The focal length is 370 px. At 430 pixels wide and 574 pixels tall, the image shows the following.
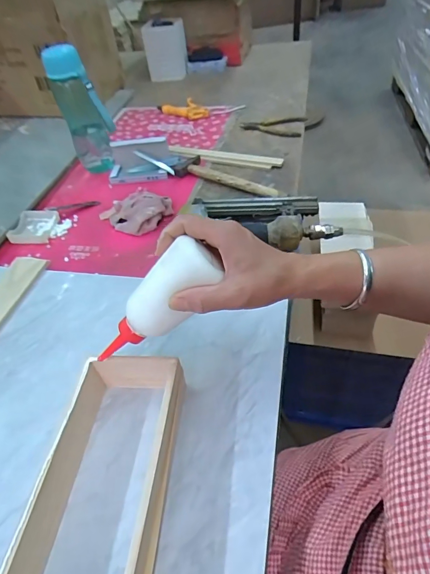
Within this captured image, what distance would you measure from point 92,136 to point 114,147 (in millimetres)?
56

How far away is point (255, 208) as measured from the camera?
24.24 inches

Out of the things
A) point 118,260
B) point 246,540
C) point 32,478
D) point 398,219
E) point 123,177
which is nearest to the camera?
point 246,540

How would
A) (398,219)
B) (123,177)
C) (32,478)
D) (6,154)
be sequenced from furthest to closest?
(398,219)
(6,154)
(123,177)
(32,478)

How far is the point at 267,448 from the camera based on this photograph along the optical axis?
0.363 m

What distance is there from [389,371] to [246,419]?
0.545 m

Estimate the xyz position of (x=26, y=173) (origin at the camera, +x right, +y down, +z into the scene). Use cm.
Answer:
(-42.0, -25.3, 81.5)

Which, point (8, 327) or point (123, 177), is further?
point (123, 177)

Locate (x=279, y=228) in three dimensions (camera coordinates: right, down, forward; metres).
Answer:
(0.094, -0.085, 0.534)

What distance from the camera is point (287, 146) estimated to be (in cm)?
80.7

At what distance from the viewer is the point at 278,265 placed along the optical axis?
1.087 feet

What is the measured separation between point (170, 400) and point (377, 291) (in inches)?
8.61

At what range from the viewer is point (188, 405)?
39.9 cm

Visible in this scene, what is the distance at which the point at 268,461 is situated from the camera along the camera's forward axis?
1.164ft

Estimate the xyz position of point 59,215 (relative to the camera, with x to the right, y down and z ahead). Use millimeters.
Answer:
(-302, -139, 708)

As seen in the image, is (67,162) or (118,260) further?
(67,162)

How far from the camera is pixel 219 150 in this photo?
809 millimetres

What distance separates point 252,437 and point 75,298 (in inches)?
12.45

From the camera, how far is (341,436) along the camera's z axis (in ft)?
1.453

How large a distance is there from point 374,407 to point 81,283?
783 mm

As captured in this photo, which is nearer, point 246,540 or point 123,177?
point 246,540

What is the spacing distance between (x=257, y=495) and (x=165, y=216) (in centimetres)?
47.8

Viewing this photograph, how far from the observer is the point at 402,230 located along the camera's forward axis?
3.312 ft
